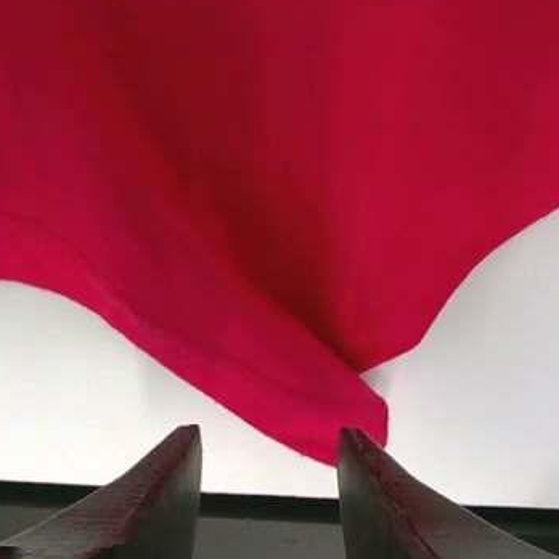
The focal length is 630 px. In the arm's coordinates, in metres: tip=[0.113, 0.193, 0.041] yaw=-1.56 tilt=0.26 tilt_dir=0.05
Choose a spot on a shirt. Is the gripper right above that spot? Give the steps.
Shirt: at (283, 191)
Going straight down, the gripper lands at: (270, 382)
Offset right in the image ≈ 0.004 m
Offset up in the image ≈ 0.052 m
Image right, in the arm's axes = (cos(yaw), sin(yaw)) = (cos(-1.56), sin(-1.56)) = (0.011, -1.000)
Image up, in the arm's axes = (-sin(yaw), cos(yaw)) = (1.000, 0.011)
Move = offset right × image right + offset up × image up = 0.004 × (0.011, -1.000) + 0.052 × (1.000, 0.011) = (0.052, -0.003) m
New position = tip + move = (0.113, 0.193) + (0.052, -0.003) = (0.165, 0.190) m
Distance to move = √(0.052² + (-0.003)²) = 0.052 m
Lined up (within 0.02 m)? 0.052 ≥ 0.02, so no
